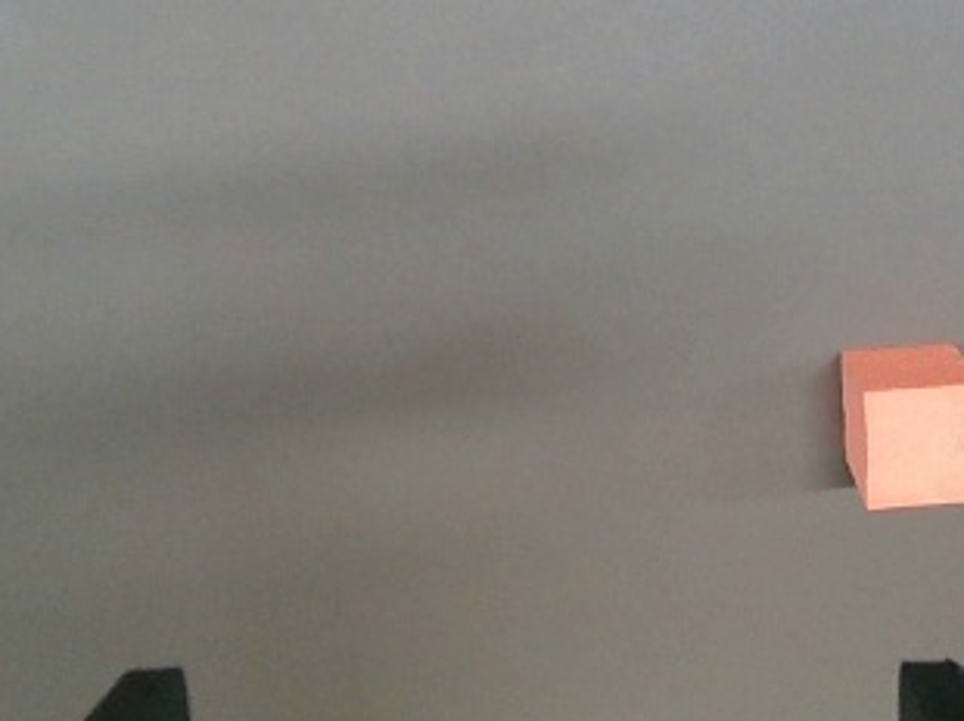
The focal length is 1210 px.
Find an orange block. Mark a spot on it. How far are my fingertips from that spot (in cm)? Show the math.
Where the fingertips would meet: pixel (547, 682), depth ≈ 16.4 cm
Orange block: pixel (912, 396), depth ≈ 58.3 cm
Ahead = object depth - fingertip depth = 58.3 - 16.4 = 41.9 cm
Right of the fingertips ≈ 14.9 cm
Down from the fingertips ≈ 1.4 cm
Distance = √(ahead² + right² + down²) = √(41.9² + 14.9² + 1.4²) = 44.5 cm
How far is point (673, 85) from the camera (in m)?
0.604
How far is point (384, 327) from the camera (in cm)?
63.8
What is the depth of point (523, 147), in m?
0.613
